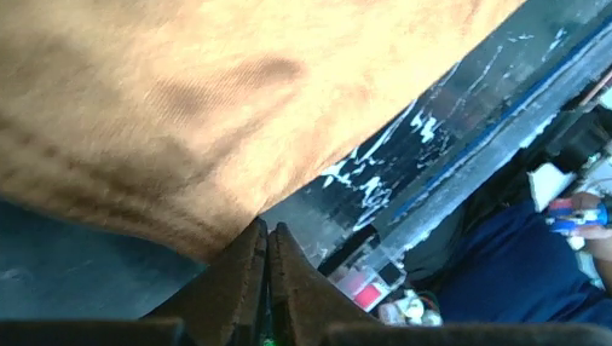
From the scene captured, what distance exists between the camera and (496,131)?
0.38m

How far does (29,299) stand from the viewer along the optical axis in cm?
9.1

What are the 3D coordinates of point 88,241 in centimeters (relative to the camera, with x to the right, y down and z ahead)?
(-3.9, 1.2, 9.1)

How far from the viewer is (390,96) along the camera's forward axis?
131 millimetres

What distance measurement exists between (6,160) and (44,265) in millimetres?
33

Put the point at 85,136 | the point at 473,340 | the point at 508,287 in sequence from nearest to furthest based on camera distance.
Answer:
the point at 473,340 < the point at 85,136 < the point at 508,287

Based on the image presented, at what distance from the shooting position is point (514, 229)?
45.07 inches

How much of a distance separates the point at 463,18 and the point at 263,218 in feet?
0.24

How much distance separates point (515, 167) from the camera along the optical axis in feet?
3.93

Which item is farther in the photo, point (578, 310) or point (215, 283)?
point (578, 310)

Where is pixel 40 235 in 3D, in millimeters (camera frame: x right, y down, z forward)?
(-41, 10, 79)

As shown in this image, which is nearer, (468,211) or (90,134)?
(90,134)

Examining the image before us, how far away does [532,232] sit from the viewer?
1.15 m

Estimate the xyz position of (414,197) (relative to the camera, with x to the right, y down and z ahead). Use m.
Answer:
(0.075, 0.017, 0.371)

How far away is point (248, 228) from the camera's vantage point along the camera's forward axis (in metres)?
0.13

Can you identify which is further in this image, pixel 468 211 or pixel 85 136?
pixel 468 211

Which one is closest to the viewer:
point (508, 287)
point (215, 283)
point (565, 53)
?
point (215, 283)

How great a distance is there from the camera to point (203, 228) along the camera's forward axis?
0.11 metres

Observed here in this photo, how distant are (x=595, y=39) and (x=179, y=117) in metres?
0.40

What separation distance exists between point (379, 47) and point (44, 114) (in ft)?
0.24

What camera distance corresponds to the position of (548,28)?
9.43 inches

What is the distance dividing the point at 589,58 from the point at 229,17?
0.53 m
